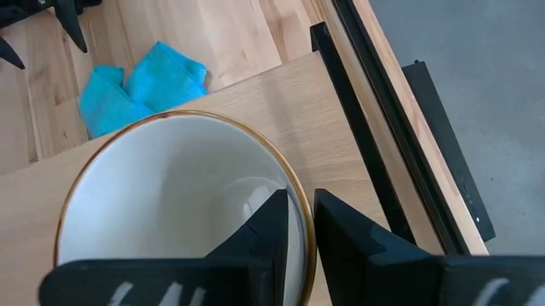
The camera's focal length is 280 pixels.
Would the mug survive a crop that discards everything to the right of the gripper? yes
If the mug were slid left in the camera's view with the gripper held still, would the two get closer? no
